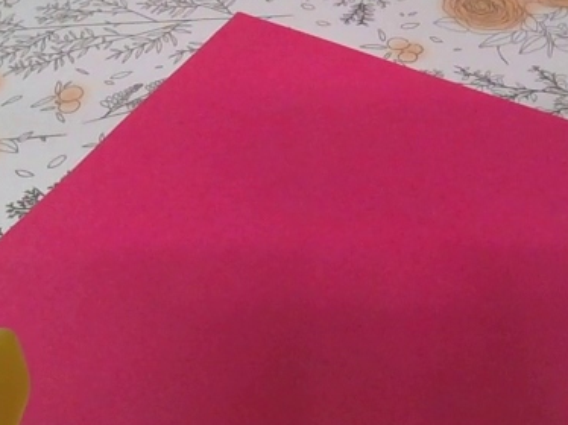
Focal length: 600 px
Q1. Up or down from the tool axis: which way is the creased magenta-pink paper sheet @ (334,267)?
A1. Down.

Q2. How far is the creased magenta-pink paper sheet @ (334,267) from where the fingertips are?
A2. 97 mm.

